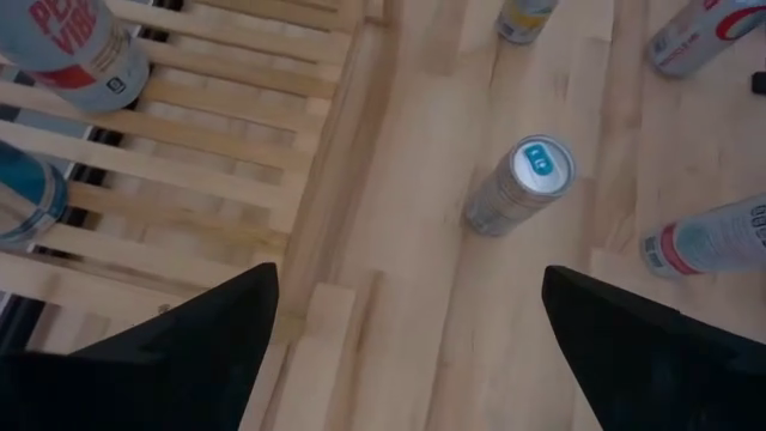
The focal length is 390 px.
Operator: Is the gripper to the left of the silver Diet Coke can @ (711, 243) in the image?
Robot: yes
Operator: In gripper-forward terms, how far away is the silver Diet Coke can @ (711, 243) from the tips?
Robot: 210 millimetres.
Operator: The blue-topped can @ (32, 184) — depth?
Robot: Maybe 208 millimetres.
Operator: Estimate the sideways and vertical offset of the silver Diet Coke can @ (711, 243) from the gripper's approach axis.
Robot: The gripper should go 272 millimetres to the right and 78 millimetres down.
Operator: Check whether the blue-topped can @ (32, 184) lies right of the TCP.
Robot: no
